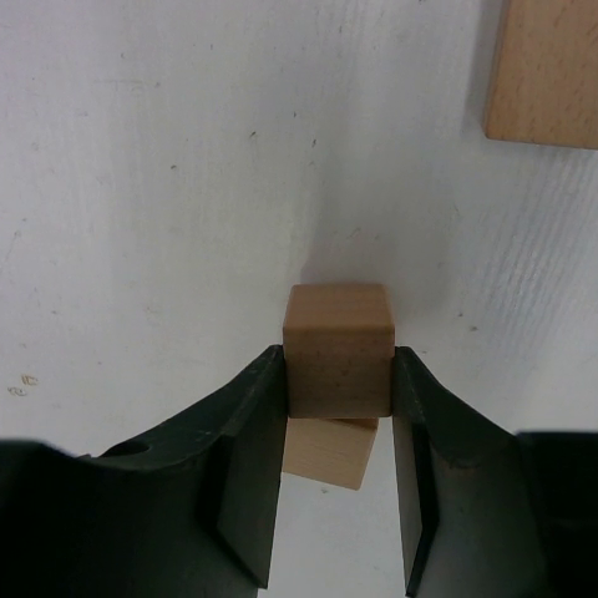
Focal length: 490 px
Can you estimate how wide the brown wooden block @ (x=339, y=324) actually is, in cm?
Somewhere near 3.0 cm.
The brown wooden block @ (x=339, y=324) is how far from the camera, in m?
Close to 0.131 m.
